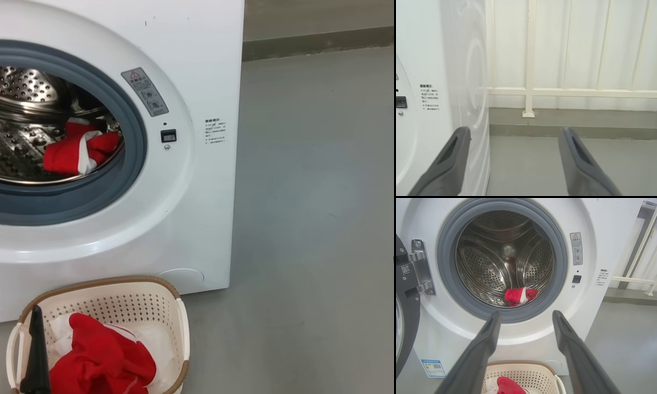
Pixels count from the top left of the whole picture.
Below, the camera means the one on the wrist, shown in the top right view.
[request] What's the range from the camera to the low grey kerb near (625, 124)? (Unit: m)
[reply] Around 1.321 meters.
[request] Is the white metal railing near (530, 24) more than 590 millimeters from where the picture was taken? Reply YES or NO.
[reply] YES.
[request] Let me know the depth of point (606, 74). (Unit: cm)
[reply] Around 144.0 centimeters.
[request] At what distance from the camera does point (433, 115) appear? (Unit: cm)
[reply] Around 38.5 centimeters.
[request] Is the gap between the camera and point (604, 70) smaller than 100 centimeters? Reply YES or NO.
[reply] NO.
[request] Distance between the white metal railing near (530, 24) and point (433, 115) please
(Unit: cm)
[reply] Around 96.2 centimeters.
